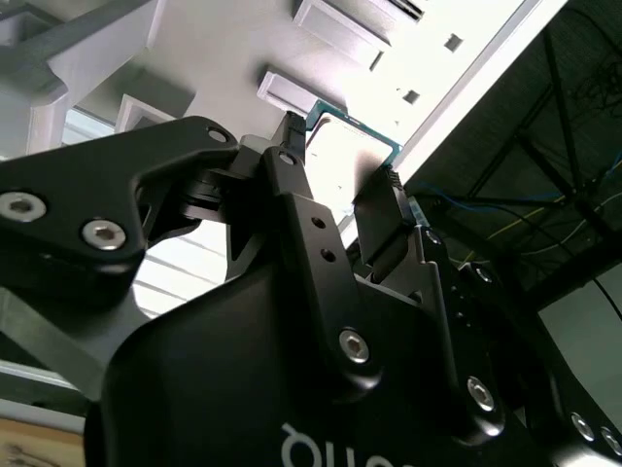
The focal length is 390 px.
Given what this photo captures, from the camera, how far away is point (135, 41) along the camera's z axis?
20.4cm

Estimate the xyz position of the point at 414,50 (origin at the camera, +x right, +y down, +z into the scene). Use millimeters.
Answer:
(66, -114, 239)

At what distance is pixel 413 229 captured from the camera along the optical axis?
0.13 metres

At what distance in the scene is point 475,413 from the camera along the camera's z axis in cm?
7.0

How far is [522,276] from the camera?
1559 millimetres

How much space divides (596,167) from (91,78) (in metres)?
1.52

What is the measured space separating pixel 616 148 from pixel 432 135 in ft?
4.29

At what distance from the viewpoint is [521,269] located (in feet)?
5.02

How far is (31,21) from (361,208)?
0.21 meters

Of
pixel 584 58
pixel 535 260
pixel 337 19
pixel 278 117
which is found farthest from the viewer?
pixel 535 260

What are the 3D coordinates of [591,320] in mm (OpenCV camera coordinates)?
(809, 253, 1090)

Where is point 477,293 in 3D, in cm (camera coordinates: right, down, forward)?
(5.1, 1.8, 11.6)

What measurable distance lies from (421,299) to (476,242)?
1.43 m

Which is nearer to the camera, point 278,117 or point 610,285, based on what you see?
point 278,117

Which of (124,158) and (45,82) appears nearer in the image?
(124,158)

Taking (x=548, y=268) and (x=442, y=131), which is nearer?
(x=442, y=131)

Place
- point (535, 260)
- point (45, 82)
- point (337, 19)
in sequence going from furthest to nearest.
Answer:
point (535, 260) → point (337, 19) → point (45, 82)

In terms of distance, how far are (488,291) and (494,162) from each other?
1.24m

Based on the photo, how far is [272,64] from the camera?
23.8 cm

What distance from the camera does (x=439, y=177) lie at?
1.27 meters

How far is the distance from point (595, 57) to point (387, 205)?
4.109 feet

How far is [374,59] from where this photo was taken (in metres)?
0.23

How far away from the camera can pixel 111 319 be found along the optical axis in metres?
0.07
